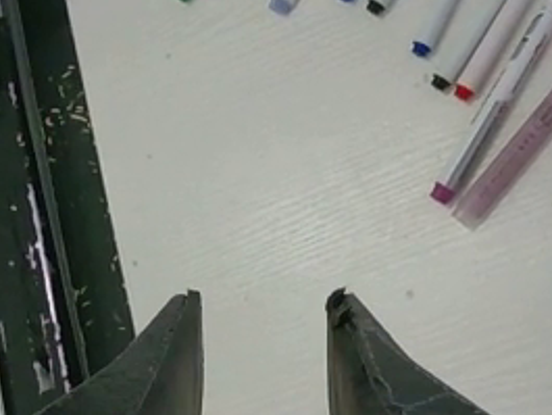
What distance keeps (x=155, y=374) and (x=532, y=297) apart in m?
0.29

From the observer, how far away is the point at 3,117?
19.64 inches

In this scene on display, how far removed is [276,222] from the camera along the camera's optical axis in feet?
1.37

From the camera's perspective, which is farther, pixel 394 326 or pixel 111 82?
pixel 111 82

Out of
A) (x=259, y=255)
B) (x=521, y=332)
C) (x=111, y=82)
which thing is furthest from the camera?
(x=111, y=82)

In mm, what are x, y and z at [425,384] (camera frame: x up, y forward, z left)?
(-22, 99, -18)

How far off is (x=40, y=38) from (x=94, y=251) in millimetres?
146

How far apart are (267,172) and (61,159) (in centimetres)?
14.6

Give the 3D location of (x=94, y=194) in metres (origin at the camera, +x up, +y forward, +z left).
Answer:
(0.007, 0.479, 0.107)

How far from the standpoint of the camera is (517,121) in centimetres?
37.4

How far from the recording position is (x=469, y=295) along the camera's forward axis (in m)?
0.37

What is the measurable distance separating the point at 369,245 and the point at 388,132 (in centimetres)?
5.6

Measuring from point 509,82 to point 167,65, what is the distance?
19.1 centimetres

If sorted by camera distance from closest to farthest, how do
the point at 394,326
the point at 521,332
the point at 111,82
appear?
the point at 521,332, the point at 394,326, the point at 111,82

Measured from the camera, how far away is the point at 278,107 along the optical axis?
427mm

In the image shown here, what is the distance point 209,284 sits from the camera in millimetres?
426

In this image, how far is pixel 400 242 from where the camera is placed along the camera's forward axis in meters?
0.39

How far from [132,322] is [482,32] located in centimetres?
23.8

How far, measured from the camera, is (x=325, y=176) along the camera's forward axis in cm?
40.9

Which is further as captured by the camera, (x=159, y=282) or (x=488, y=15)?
(x=159, y=282)

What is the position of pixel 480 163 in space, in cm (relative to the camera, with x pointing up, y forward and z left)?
(2.0, 37.8, -9.5)

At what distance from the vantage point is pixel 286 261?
1.346ft

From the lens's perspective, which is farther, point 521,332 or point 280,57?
point 280,57
